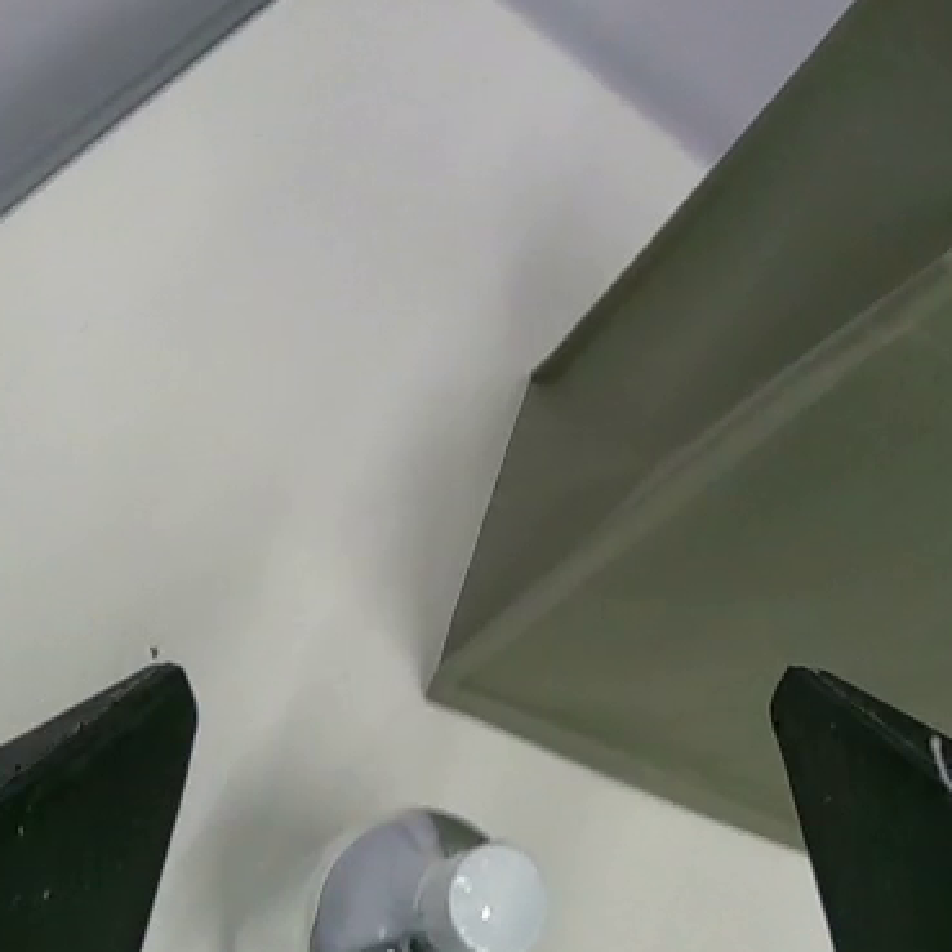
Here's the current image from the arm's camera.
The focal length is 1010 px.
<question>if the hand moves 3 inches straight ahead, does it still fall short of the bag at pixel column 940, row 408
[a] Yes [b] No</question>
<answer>[a]</answer>
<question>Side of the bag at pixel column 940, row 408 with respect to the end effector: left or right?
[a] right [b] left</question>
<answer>[a]</answer>
